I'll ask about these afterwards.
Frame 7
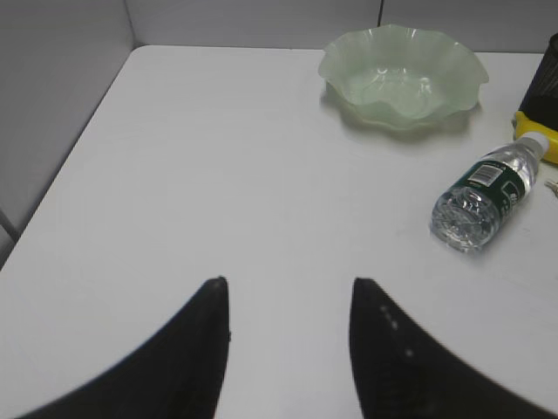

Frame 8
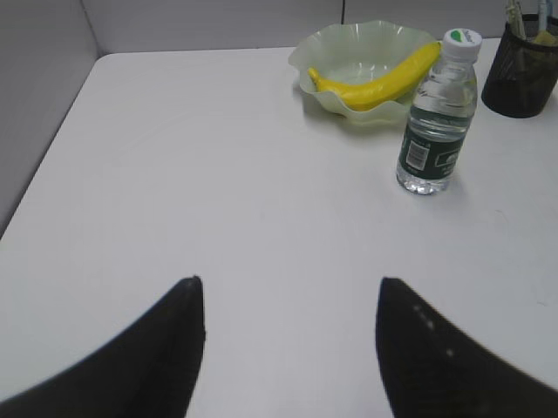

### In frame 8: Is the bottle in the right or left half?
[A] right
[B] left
A

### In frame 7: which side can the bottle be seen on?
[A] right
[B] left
A

